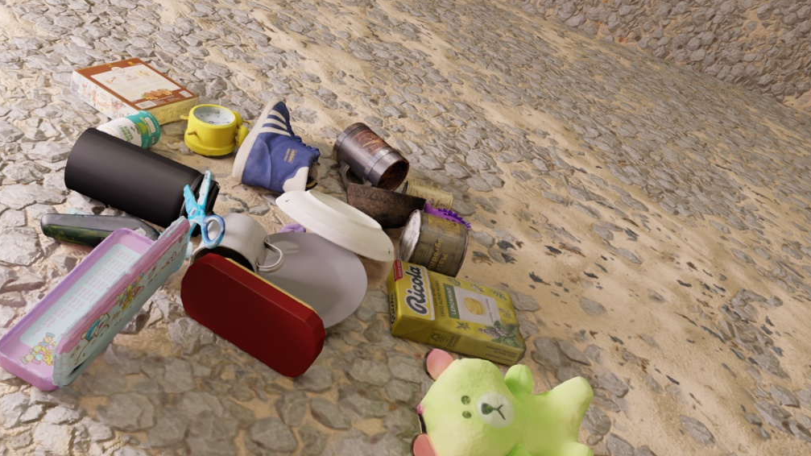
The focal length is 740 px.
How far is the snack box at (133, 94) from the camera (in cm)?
119.7
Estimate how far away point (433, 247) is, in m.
1.012
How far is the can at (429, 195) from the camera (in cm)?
122.7
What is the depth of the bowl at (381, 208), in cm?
111.4
